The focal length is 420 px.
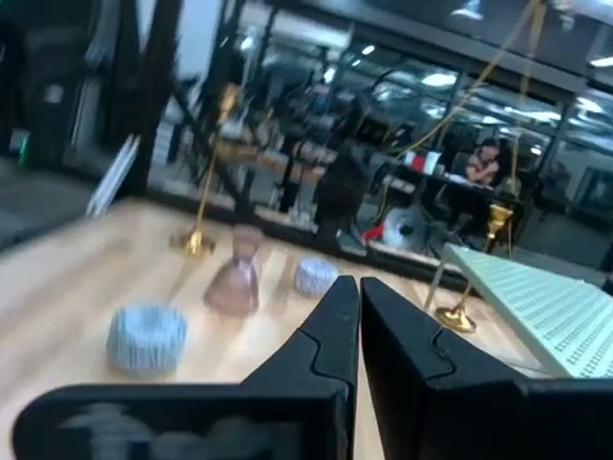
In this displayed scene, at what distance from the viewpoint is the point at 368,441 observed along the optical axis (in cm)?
34.8

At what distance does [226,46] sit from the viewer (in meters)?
3.007

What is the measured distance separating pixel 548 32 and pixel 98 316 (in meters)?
3.867

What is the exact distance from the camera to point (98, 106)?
0.868 metres

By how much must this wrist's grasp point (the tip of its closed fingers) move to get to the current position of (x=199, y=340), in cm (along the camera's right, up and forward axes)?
(-12.3, -9.3, 31.5)

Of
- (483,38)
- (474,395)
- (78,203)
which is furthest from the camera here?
(483,38)

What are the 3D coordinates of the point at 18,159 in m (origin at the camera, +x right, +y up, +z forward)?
(-0.504, 0.124, 0.748)

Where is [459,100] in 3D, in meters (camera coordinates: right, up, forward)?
(1.267, 1.074, 3.365)

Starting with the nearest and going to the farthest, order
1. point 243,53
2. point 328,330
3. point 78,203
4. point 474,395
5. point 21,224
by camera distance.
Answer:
1. point 474,395
2. point 328,330
3. point 21,224
4. point 78,203
5. point 243,53

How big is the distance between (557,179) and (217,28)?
2.932 metres

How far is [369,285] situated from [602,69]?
4.080 meters

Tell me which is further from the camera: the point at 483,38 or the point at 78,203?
the point at 483,38

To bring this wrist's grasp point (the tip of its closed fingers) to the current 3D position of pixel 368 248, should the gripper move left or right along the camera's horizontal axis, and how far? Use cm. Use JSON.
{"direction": "right", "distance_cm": 10.6}

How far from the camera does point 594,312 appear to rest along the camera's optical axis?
41.3 centimetres

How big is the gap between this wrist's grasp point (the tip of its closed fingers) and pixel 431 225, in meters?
3.561

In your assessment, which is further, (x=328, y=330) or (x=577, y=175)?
(x=577, y=175)

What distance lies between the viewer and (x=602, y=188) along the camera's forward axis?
3307mm

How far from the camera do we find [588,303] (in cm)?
44.0

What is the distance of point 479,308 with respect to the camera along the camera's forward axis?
734 millimetres

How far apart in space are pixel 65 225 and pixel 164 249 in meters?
0.137

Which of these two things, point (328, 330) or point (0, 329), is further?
point (0, 329)

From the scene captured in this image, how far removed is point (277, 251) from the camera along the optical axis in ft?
2.410

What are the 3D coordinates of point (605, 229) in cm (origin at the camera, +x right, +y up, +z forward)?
(253.6, 0.5, 335.0)

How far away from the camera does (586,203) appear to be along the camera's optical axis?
10.985 ft

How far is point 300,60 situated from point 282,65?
0.144 meters

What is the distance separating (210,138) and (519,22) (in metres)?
3.423

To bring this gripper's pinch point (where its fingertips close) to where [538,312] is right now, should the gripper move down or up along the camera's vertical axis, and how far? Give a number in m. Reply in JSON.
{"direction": "down", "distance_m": 0.056}
